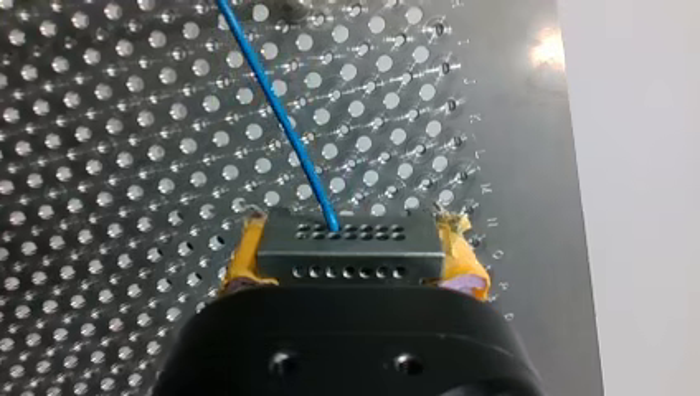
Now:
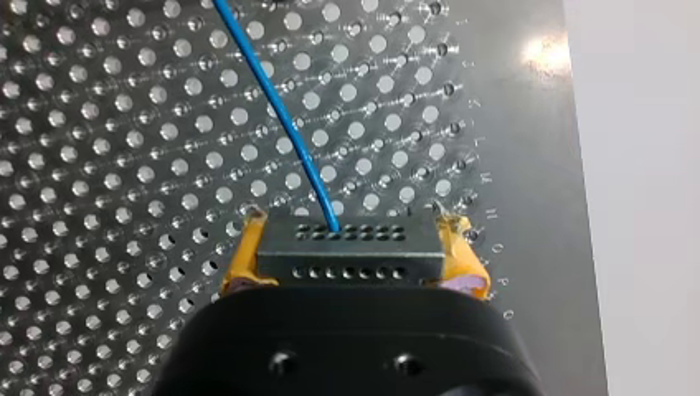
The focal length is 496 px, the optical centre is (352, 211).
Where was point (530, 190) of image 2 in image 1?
[529, 199]
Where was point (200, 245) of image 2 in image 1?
[217, 251]
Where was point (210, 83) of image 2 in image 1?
[227, 100]
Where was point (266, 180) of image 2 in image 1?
[279, 191]
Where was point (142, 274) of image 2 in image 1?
[163, 279]
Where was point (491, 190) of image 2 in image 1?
[491, 200]
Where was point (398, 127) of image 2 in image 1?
[403, 141]
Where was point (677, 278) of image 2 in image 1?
[670, 281]
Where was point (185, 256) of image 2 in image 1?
[203, 262]
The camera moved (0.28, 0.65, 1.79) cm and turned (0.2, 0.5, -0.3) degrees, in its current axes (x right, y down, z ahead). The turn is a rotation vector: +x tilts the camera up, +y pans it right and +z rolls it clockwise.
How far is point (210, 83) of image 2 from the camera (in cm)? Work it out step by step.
Match in image 1: (227, 100)
Lens distortion: small
Without the rotation = (227, 100) rotated by (-0.2, -0.5, 0.3) degrees = (223, 101)
Disparity in y = 101 − 83 = 18 px
Pixels from centre = 101 − 211 = -110 px
Depth = (focal length × move down − pixels from centre × move ahead) / disparity = (496 × 0.65 − (-110) × 1.79) / 18 = (322.4 − (-196.9)) / 18 = 519.3 / 18 = 28.8 cm
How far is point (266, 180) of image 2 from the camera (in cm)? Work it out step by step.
Match in image 1: (279, 191)
Lens distortion: small
Without the rotation = (279, 191) rotated by (-0.2, -0.5, 0.3) degrees = (275, 192)
Disparity in y = 192 − 180 = 12 px
Pixels from centre = 192 − 211 = -19 px
Depth = (focal length × move down − pixels from centre × move ahead) / disparity = (496 × 0.65 − (-19) × 1.79) / 12 = (322.4 − (-34.01)) / 12 = 356.41 / 12 = 29.7 cm
